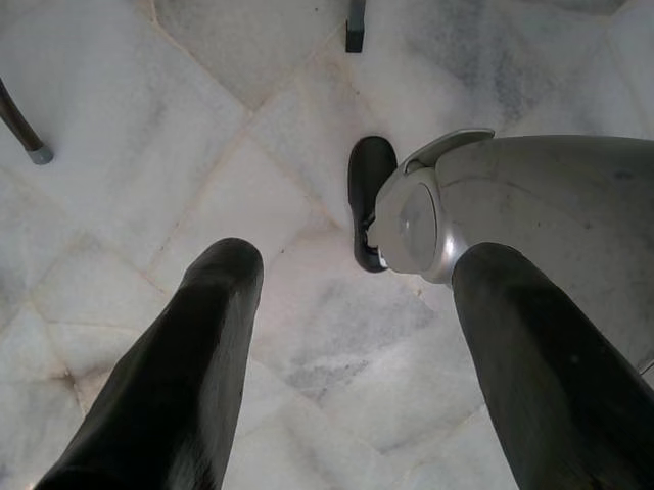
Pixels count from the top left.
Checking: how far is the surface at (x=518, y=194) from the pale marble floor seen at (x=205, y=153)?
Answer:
48.0cm
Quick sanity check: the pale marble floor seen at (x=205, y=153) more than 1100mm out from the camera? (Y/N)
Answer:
N
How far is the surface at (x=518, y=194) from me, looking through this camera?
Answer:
17.6cm
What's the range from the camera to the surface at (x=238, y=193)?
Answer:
58.6cm
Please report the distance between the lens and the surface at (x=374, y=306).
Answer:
62.7cm
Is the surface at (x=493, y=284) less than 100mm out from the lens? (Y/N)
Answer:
Y
